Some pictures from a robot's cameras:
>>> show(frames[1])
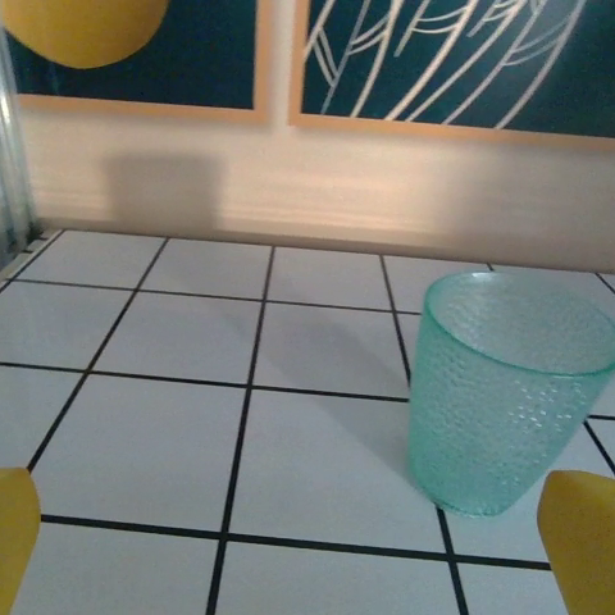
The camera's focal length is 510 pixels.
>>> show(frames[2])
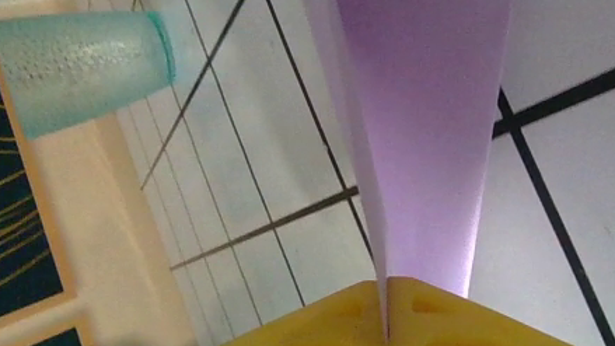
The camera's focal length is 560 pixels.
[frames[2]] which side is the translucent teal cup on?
left
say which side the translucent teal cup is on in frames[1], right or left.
right
